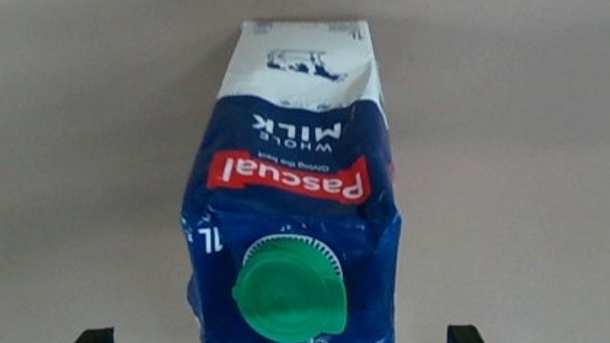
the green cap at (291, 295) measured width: 3.3 centimetres.
